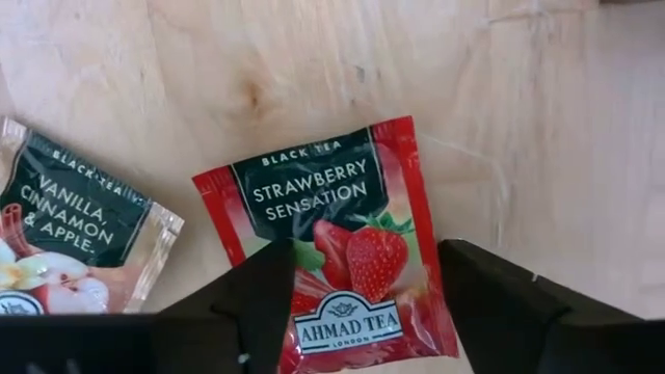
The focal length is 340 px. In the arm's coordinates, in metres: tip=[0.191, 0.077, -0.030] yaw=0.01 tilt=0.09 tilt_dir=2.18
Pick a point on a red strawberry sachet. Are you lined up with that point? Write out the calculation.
Red strawberry sachet: at (333, 229)
Spot straight below the gripper: (366, 245)
Error right in the picture: about -0.010 m
Error up in the picture: about 0.013 m
Picture right, in the arm's axes = (cos(yaw), sin(yaw)) = (cos(0.01), sin(0.01)) = (1.000, 0.010)
Picture up, in the arm's axes = (-sin(yaw), cos(yaw)) = (-0.010, 1.000)
Move = error right * picture right + error up * picture up = -0.010 * (1.000, 0.010) + 0.013 * (-0.010, 1.000) = (-0.010, 0.013) m
Target = tip + move = (0.191, 0.077) + (-0.010, 0.013) = (0.181, 0.090) m
Length of the move = sqrt((-0.010)^2 + 0.013^2) = 0.016 m
Lined up (within 0.02 m)? 0.016 < 0.02, so yes
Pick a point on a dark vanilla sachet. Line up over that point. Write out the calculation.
Dark vanilla sachet: at (73, 234)
Spot straight below the gripper: (366, 245)
Error right in the picture: about -0.082 m
Error up in the picture: about 0.011 m
Picture right, in the arm's axes = (cos(yaw), sin(yaw)) = (cos(0.01), sin(0.01)) = (1.000, 0.010)
Picture up, in the arm's axes = (-sin(yaw), cos(yaw)) = (-0.010, 1.000)
Move = error right * picture right + error up * picture up = -0.082 * (1.000, 0.010) + 0.011 * (-0.010, 1.000) = (-0.082, 0.010) m
Target = tip + move = (0.191, 0.077) + (-0.082, 0.010) = (0.109, 0.087) m
Length of the move = sqrt((-0.082)^2 + 0.010^2) = 0.083 m
Already lined up (within 0.02 m)? 0.083 >= 0.02, so no
